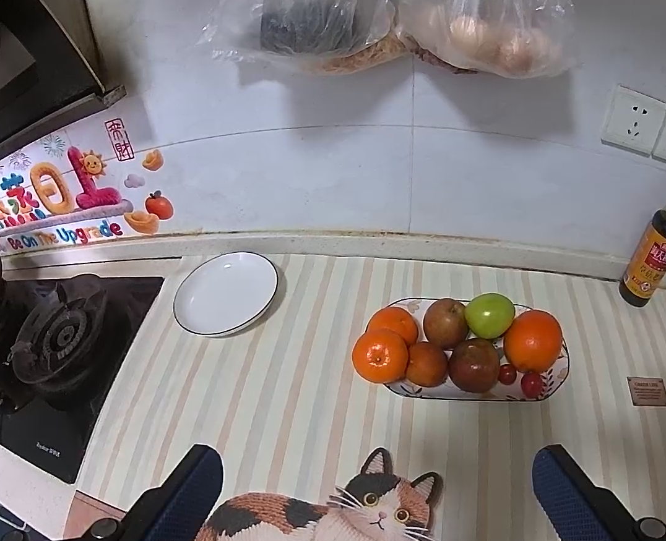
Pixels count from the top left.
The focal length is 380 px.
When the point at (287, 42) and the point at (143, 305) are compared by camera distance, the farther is the point at (143, 305).
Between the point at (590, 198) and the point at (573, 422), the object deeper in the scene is the point at (590, 198).
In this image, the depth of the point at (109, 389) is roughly 502 mm.
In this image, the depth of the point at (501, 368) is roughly 423 mm.
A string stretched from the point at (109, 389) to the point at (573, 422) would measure 670 mm.
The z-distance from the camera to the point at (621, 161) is 414 mm.
